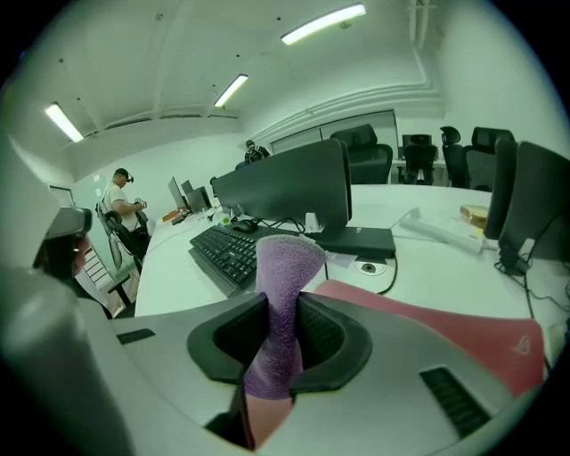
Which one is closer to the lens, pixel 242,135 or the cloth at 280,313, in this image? cloth at 280,313
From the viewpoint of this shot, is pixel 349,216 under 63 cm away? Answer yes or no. Yes
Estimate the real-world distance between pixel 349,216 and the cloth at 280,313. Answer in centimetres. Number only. 34.8
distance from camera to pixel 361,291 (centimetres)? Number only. 19.2
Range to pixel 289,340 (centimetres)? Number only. 8.5
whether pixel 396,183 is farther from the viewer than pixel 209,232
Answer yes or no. Yes
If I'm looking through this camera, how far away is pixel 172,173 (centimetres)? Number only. 277.9
